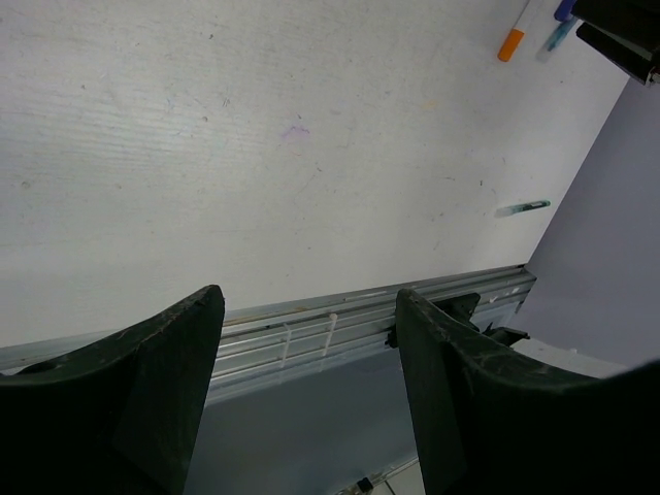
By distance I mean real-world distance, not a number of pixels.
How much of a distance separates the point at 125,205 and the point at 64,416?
0.269 m

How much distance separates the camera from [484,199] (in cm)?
57.2

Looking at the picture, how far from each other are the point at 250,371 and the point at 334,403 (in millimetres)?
215

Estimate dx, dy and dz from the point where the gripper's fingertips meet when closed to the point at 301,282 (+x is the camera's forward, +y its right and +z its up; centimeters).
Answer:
(30.1, -1.7, -1.7)

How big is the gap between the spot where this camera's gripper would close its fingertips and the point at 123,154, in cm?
20.6

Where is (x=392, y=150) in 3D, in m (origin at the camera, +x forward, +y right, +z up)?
(0.422, 0.073, 0.106)

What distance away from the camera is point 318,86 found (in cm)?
33.7

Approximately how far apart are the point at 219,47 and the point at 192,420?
0.252 m

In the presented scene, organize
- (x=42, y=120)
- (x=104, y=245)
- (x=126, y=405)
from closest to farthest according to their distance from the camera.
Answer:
(x=126, y=405), (x=42, y=120), (x=104, y=245)

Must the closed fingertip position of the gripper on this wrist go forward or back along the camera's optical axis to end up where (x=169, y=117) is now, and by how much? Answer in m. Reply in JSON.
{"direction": "forward", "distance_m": 0.136}

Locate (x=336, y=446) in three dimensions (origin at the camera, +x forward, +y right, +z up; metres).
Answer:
(0.731, 0.026, -0.353)

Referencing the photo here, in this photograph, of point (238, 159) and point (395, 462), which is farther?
point (395, 462)

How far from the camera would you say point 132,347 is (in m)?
0.090

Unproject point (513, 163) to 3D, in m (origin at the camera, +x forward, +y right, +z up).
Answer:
(0.565, 0.268, 0.124)

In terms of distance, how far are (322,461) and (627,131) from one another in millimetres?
776

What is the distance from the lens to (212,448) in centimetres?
52.2

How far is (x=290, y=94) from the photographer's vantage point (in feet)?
1.073

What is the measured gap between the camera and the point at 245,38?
28.6cm

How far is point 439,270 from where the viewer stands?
23.80 inches

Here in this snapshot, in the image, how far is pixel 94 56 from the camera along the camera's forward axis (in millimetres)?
243

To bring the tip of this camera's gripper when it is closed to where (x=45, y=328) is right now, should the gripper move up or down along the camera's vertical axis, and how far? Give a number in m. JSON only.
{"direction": "down", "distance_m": 0.044}

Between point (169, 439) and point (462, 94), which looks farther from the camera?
point (462, 94)

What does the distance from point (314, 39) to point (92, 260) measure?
0.793ft

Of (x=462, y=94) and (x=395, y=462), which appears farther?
(x=395, y=462)

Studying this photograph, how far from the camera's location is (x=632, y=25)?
311 millimetres

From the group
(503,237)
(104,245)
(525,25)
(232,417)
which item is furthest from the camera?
(503,237)

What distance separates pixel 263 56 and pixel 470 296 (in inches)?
21.69
